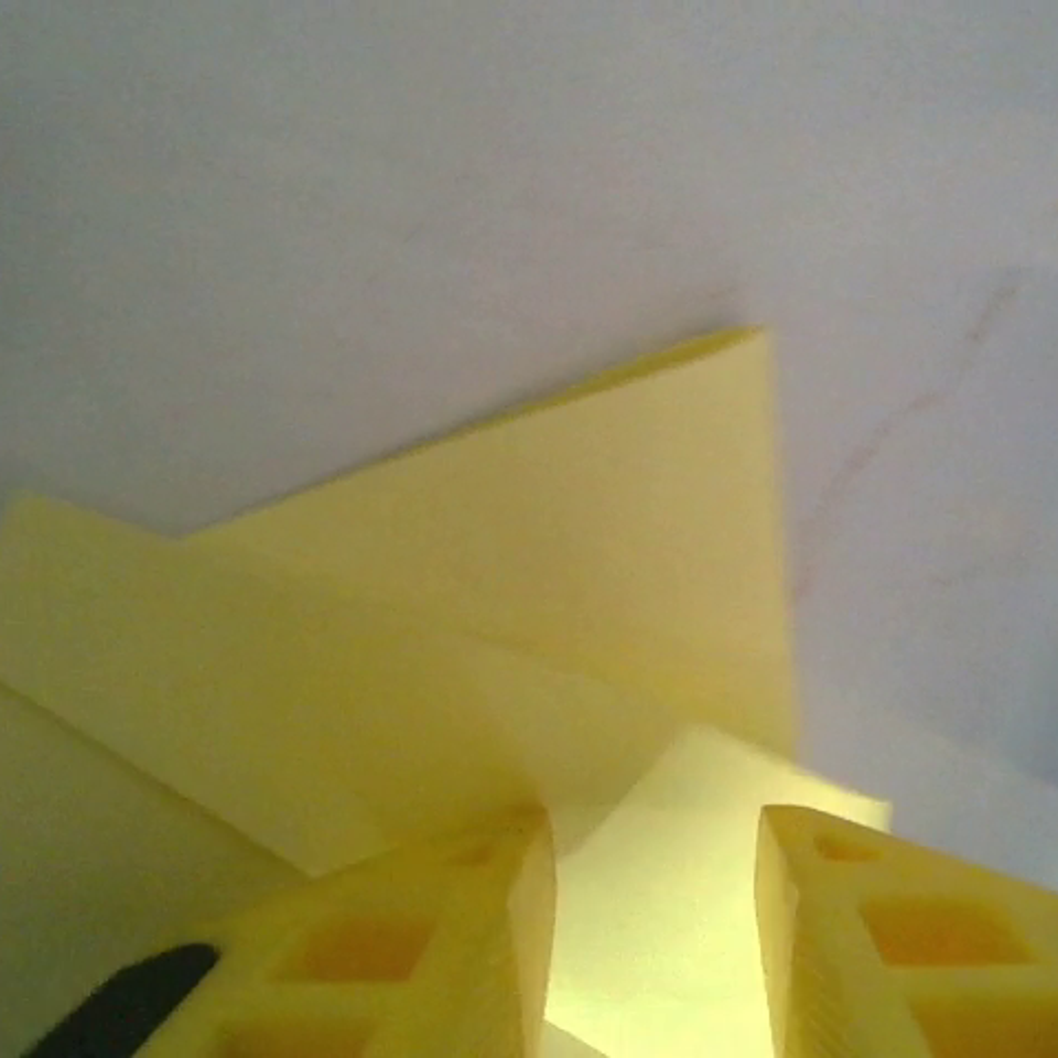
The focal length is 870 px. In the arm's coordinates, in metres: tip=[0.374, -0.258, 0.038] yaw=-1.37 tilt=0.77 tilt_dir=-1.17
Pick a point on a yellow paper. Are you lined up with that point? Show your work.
Yellow paper: at (660, 975)
Where the gripper would land, going straight down: (566, 792)
Error right in the picture ≈ 0.017 m
Error up in the picture ≈ -0.039 m
Picture right, in the arm's axes = (cos(yaw), sin(yaw)) = (cos(-1.37), sin(-1.37)) = (0.199, -0.980)
Picture up, in the arm's axes = (-sin(yaw), cos(yaw)) = (0.980, 0.199)
Move = error right × picture right + error up × picture up = 0.017 × (0.199, -0.980) + (-0.039) × (0.980, 0.199) = (-0.035, -0.024) m
Target = tip + move = (0.374, -0.258) + (-0.035, -0.024) = (0.339, -0.282) m
Distance to move = √((-0.035)² + (-0.024)²) = 0.042 m
Lined up (within 0.02 m)? 0.042 ≥ 0.02, so no
